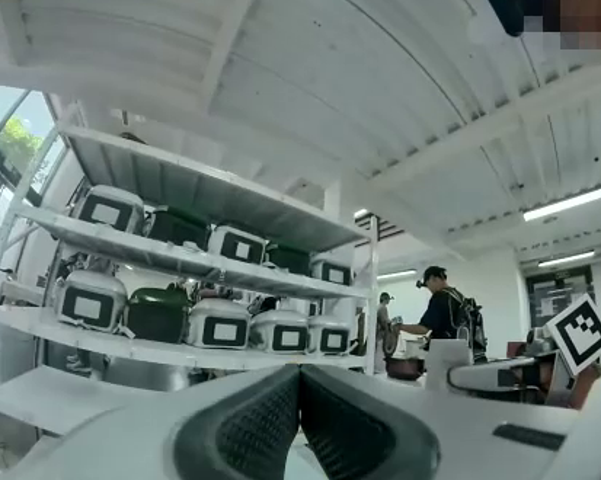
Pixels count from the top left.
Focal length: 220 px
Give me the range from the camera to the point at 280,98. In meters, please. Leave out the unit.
1.71
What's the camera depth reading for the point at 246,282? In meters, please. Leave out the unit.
1.48
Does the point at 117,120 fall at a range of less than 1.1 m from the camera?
No
